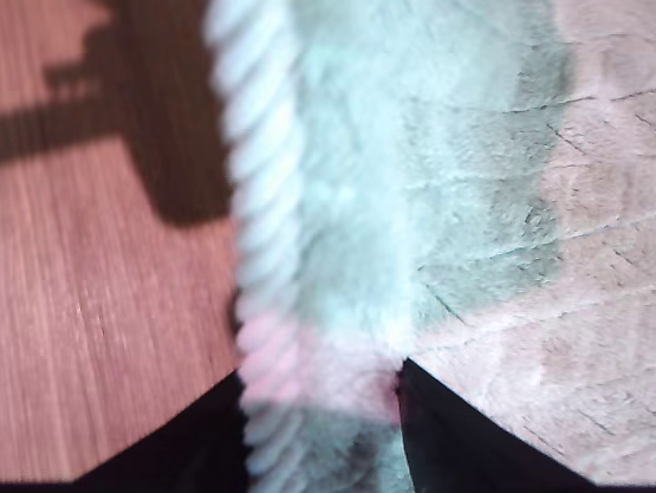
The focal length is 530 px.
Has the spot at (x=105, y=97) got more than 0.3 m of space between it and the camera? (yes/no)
no
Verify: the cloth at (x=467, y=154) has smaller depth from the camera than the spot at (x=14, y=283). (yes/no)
no
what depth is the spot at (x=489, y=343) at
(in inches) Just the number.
5.6
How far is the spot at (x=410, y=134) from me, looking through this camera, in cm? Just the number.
15.4
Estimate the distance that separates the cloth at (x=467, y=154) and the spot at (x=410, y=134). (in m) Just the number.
0.018
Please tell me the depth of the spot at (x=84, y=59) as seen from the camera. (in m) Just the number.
0.148
